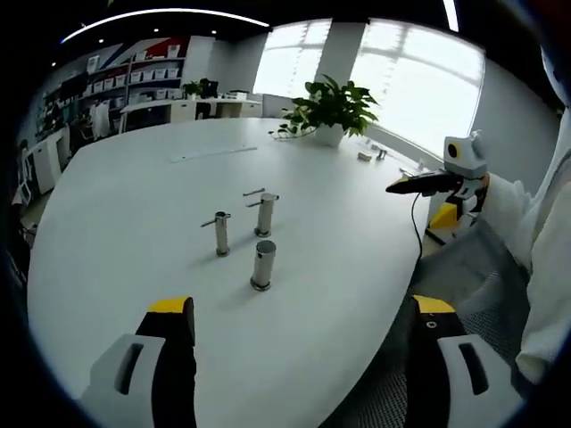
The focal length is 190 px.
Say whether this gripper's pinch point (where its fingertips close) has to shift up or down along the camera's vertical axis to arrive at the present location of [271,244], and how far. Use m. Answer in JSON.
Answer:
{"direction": "up", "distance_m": 0.032}

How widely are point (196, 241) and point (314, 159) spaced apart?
51.9 cm

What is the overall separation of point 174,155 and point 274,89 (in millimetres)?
3632

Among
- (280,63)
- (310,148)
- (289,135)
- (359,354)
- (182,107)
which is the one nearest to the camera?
(359,354)

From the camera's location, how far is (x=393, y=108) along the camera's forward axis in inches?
74.81

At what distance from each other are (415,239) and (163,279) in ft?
1.593

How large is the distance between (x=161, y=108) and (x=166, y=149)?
3.851 metres

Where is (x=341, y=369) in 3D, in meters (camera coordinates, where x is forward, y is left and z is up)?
(0.144, -0.045, -0.158)

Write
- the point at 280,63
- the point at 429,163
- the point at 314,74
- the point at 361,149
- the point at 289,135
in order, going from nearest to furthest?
the point at 289,135 < the point at 361,149 < the point at 429,163 < the point at 314,74 < the point at 280,63

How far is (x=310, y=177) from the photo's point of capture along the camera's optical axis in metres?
0.502

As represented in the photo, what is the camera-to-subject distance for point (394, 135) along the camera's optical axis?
200.1cm

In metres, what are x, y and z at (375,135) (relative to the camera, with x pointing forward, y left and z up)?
(2.174, -1.027, 1.087)

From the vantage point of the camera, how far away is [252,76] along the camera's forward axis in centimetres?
341.8

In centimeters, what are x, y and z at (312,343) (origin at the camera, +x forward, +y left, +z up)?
(16.6, -1.6, -13.3)

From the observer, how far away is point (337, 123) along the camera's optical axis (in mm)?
759

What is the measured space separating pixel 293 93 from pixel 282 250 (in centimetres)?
351.6

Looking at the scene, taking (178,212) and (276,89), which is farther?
(276,89)

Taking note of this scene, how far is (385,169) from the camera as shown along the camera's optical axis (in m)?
0.829

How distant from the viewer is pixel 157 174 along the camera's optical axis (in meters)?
0.346

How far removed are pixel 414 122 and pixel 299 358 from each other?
2563 millimetres

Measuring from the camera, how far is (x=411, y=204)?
55.5 cm

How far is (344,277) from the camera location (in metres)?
0.251

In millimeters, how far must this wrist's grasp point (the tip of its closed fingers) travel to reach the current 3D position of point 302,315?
93

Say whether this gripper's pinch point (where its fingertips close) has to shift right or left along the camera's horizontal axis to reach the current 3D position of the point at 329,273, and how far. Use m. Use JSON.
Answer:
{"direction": "right", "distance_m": 0.041}

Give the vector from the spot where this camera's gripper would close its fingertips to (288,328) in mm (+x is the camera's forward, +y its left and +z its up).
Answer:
(60, 13, -59)

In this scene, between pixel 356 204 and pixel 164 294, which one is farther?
pixel 356 204

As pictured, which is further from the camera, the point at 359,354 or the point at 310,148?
the point at 310,148
